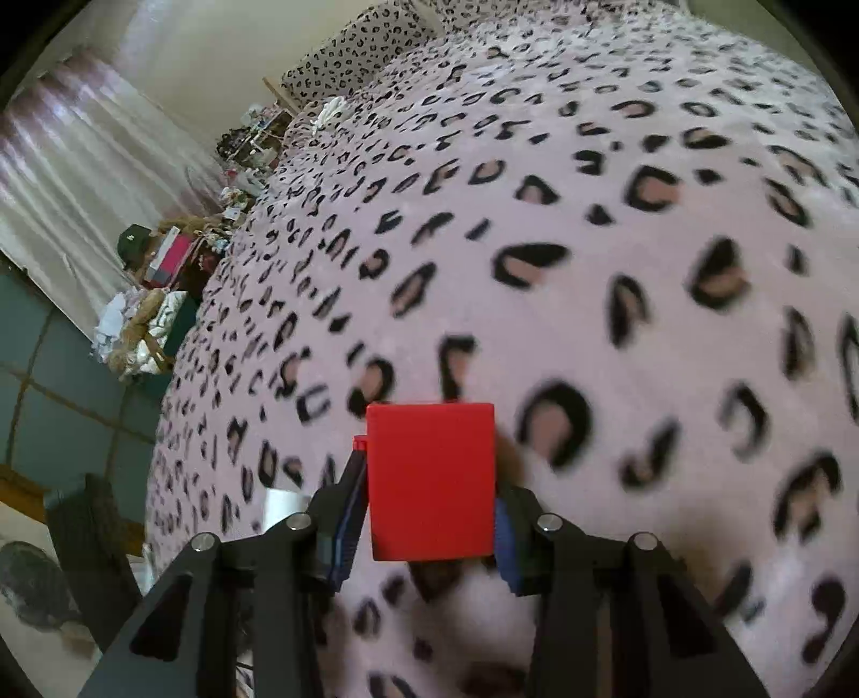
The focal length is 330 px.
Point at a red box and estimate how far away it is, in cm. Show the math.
Position in the image: (430, 456)
Edge pixels: (368, 482), (494, 480)
Span in the image = √((494 - 368)² + (482 - 480)²) = 126 px
True span ≈ 3.8 cm
Distance = focal length · true span / span in the image = 330 · 3.8 / 126 = 10.0 cm
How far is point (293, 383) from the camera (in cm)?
23.8
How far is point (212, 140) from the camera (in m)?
1.342
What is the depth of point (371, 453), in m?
0.096
